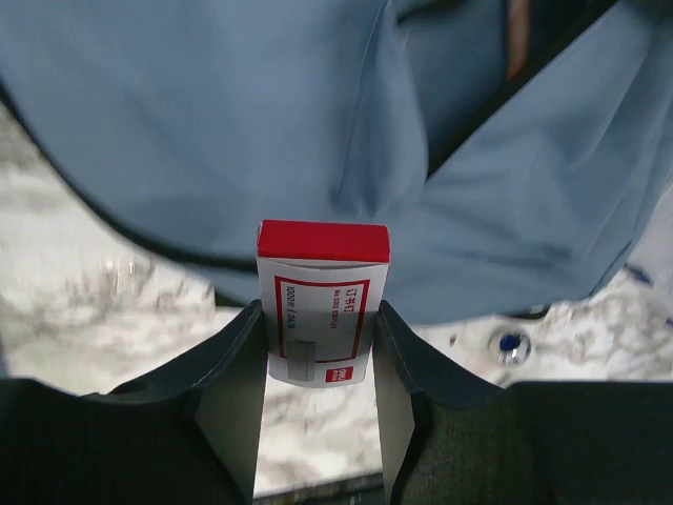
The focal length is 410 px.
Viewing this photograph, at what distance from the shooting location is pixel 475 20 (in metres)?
0.21

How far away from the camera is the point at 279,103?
0.714 feet

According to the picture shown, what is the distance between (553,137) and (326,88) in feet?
0.41

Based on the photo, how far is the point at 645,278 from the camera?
39.7 centimetres

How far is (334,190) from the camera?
236 mm

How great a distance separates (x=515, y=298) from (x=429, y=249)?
0.09 m

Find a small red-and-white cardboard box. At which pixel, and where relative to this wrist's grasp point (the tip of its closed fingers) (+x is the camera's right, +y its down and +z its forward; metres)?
[324, 263], offset (0.003, -0.017, -0.040)

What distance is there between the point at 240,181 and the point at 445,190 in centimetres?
11.3

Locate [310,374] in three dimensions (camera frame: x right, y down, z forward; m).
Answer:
(-0.011, 0.042, 0.148)

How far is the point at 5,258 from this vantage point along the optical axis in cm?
25.6

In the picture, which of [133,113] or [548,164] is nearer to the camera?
[133,113]

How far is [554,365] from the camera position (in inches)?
17.73

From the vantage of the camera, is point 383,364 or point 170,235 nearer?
point 383,364

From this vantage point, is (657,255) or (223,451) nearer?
(223,451)

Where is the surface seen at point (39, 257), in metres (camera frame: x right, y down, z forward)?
(-0.193, 0.000, 0.261)

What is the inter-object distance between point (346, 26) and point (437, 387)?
0.20 metres

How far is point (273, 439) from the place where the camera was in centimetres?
36.3

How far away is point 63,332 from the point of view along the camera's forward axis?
28.0 centimetres
